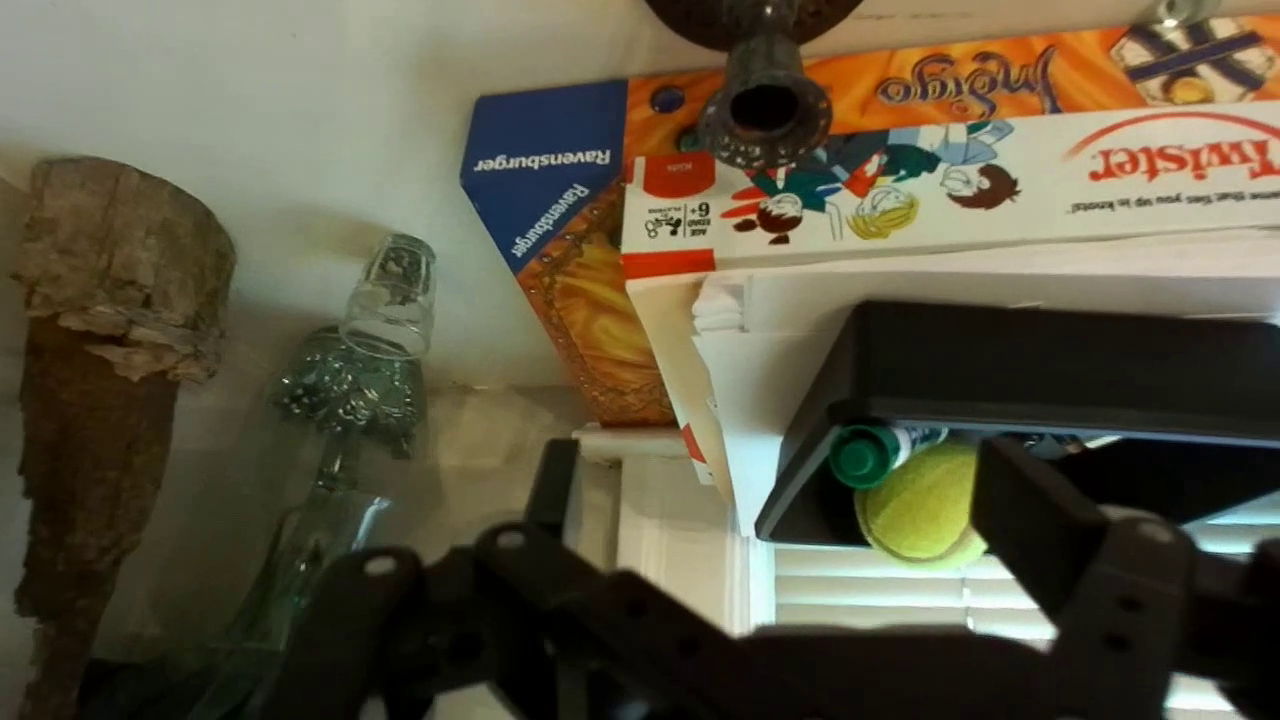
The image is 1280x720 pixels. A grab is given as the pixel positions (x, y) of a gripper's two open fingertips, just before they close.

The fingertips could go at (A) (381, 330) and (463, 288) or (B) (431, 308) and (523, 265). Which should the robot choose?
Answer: A

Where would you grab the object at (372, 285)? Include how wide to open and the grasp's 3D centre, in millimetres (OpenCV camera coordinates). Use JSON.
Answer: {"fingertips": [[325, 259], [452, 328]], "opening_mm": 88, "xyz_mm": [-147, -40, 430]}

